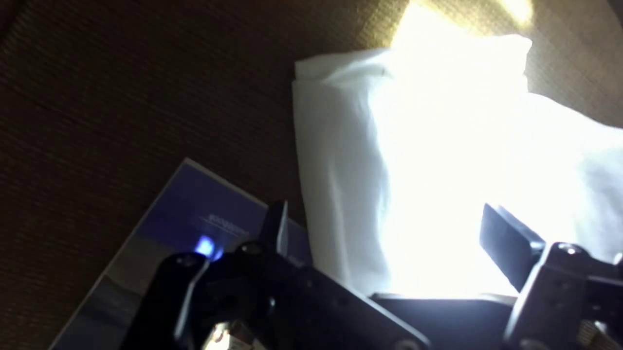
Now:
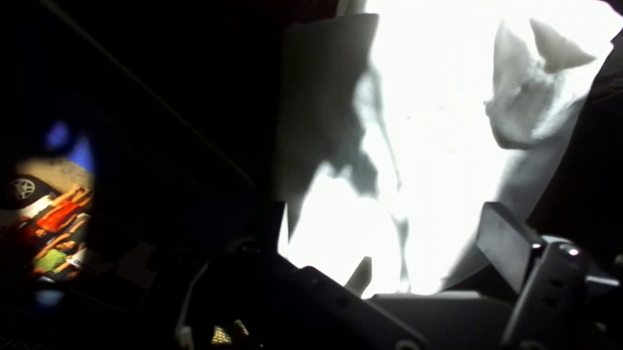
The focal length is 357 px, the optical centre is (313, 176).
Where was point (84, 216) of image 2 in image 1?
hidden
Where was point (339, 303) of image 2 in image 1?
on the gripper
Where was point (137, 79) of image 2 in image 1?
[248, 195]
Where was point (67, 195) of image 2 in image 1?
hidden
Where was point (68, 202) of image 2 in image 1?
hidden
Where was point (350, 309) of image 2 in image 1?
on the gripper
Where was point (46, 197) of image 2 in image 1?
hidden
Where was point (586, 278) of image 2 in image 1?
on the gripper
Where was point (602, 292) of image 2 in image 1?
on the gripper
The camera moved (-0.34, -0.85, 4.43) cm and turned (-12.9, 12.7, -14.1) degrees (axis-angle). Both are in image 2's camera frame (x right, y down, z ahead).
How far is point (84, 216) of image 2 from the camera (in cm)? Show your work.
Match in image 1: hidden, so can't triangulate
Estimated depth ≈ 20.1 cm
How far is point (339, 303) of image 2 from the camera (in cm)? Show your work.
Match in image 1: it moves with the camera, so can't triangulate
Estimated depth ≈ 8.5 cm
